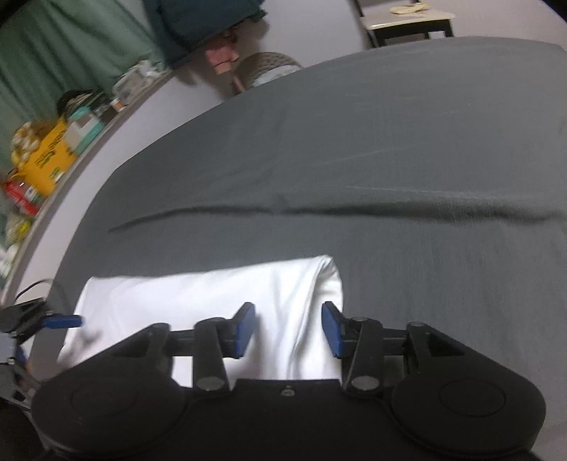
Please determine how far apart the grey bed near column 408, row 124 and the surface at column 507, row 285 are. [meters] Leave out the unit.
0.189

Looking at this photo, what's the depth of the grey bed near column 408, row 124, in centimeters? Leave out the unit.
23.5

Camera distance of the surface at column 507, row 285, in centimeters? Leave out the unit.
12.1

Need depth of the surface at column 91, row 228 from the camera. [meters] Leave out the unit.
0.551

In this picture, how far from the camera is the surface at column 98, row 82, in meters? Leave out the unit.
1.024

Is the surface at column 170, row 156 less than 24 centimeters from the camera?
no

